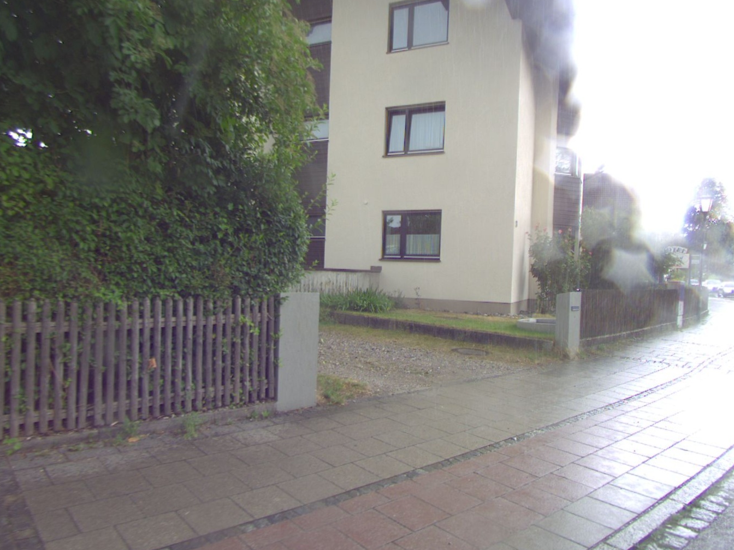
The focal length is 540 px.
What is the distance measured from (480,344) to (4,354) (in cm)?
820

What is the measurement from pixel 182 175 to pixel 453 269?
11.1m

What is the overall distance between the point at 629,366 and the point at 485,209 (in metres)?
6.76

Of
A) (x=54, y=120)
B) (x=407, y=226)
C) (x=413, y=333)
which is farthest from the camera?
(x=407, y=226)

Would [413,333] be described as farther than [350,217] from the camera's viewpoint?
No

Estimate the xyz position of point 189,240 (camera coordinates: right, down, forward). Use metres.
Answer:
(-1.68, -0.31, 5.05)

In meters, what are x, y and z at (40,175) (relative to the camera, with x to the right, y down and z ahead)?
(-2.44, -0.72, 3.94)

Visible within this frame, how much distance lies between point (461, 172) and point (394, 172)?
1953 millimetres

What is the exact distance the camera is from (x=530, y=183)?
17.1 metres

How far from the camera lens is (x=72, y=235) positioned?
410cm

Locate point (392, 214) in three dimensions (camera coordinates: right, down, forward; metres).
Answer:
(0.77, -1.82, 17.01)

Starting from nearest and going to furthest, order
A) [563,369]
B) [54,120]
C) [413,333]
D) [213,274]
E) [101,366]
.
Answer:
[54,120], [101,366], [213,274], [563,369], [413,333]

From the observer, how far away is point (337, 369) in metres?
7.30

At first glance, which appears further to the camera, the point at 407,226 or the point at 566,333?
the point at 407,226

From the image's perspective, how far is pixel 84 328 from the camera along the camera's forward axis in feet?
13.5

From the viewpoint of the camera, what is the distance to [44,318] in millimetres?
4202

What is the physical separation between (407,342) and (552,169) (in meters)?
10.4

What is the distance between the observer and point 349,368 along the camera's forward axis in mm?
7785

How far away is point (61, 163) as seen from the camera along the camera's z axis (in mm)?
4183

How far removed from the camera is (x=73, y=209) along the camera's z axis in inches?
161

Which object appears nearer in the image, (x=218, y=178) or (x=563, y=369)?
(x=218, y=178)

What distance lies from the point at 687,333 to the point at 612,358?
539 cm

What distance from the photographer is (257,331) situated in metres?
5.12
